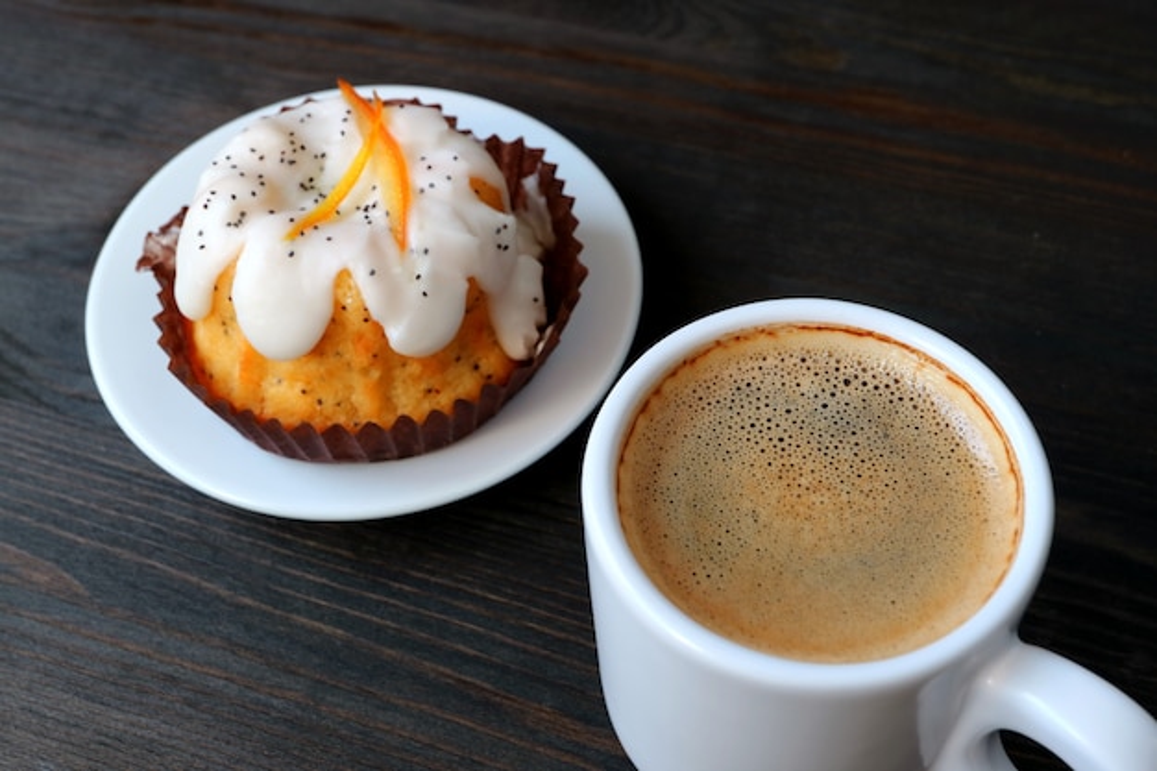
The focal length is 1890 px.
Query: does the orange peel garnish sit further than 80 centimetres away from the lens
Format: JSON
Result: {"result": false}
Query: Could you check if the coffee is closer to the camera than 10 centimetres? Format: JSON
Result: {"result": false}
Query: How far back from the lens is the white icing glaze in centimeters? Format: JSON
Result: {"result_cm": 41.4}
